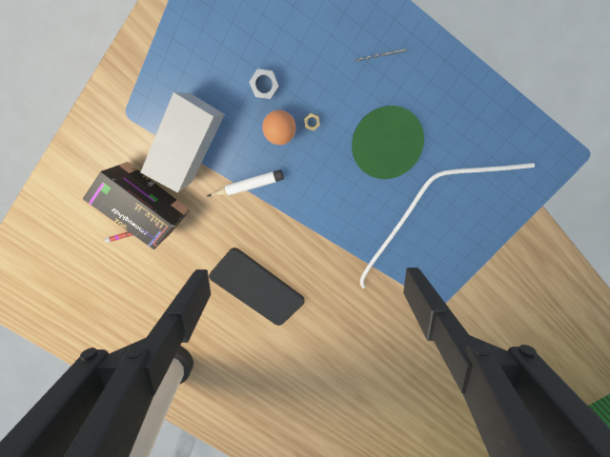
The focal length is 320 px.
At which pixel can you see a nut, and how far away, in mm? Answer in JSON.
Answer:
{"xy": [317, 122], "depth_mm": 414}

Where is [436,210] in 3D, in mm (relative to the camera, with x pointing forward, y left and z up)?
(469, -195, 26)

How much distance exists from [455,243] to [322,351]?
0.30m

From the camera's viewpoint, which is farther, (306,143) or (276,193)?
(276,193)

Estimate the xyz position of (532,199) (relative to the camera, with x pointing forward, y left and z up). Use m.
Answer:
(0.461, -0.331, 0.042)

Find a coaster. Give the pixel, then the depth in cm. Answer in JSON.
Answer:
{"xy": [388, 142], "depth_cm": 42.8}

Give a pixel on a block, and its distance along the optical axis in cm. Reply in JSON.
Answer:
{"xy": [181, 141], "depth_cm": 38.3}

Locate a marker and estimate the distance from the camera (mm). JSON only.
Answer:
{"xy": [250, 184], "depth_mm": 442}

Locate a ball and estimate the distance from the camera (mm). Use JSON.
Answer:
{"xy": [279, 127], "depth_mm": 386}

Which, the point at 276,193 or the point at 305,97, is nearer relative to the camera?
the point at 305,97

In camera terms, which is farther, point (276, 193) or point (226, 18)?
point (276, 193)

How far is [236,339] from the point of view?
569mm

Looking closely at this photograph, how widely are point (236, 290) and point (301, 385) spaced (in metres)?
0.24

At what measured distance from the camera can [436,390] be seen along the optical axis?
61.1 centimetres

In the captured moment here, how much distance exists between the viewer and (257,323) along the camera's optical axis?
1.819 feet

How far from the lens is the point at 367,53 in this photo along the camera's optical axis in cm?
39.2

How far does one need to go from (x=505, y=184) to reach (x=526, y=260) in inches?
5.45

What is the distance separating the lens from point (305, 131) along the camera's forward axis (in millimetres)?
429

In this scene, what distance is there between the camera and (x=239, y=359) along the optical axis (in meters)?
0.59

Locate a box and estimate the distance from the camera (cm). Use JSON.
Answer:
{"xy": [135, 204], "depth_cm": 40.5}

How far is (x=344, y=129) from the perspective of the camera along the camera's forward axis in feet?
1.40

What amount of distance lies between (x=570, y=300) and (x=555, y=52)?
1.08 metres

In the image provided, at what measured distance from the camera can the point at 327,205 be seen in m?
0.47
